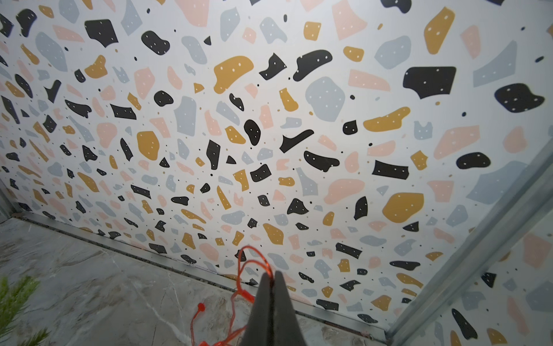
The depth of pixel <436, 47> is 0.23 m.
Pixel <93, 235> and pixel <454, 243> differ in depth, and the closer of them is pixel <454, 243>.
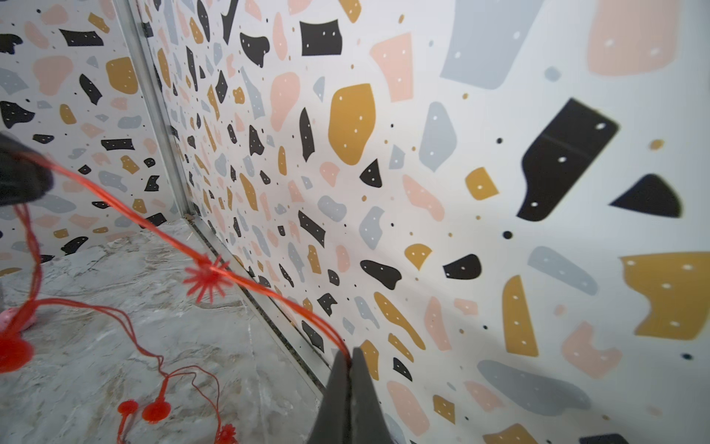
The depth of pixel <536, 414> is 0.18 m.
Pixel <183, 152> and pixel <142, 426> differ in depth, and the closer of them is pixel <142, 426>.
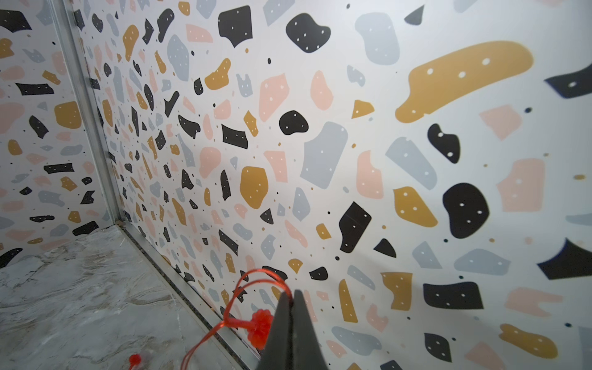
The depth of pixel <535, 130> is 0.13 m.
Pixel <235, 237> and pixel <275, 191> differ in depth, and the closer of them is pixel <275, 191>.
